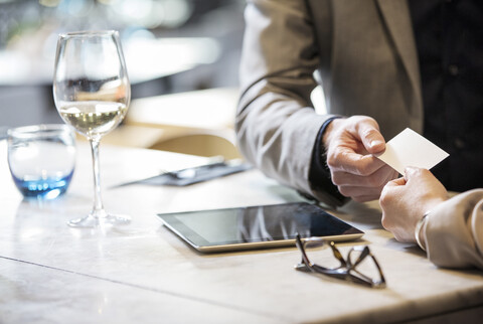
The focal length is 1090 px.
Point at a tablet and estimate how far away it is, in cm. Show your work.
Pixel: (257, 226)
Edges: (164, 224), (363, 232)
Size in pixels = √((363 − 164)² + (232 − 224)²) = 199 px
Real size ≈ 22.9 cm
Depth = focal length × real size ÷ size in pixels = 1090 × 22.9 ÷ 199 = 125.4 cm
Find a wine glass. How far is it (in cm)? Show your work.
Pixel: (92, 99)
Edges: (88, 32), (100, 223)
Size in pixels = √((100 − 88)² + (223 − 32)²) = 191 px
Real size ≈ 22.5 cm
Depth = focal length × real size ÷ size in pixels = 1090 × 22.5 ÷ 191 = 128.4 cm
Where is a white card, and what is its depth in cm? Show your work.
Pixel: (412, 152)
Edges: (376, 155), (448, 154)
Size in pixels = √((448 − 376)² + (155 − 154)²) = 72 px
Real size ≈ 8.0 cm
Depth = focal length × real size ÷ size in pixels = 1090 × 8.0 ÷ 72 = 121.1 cm
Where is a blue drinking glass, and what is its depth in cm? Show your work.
Pixel: (41, 159)
Edges: (39, 125), (44, 198)
Size in pixels = √((44 − 39)² + (198 − 125)²) = 73 px
Real size ≈ 10.0 cm
Depth = focal length × real size ÷ size in pixels = 1090 × 10.0 ÷ 73 = 149.3 cm
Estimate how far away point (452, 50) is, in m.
1.702
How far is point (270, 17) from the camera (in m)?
1.692
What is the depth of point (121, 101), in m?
1.287
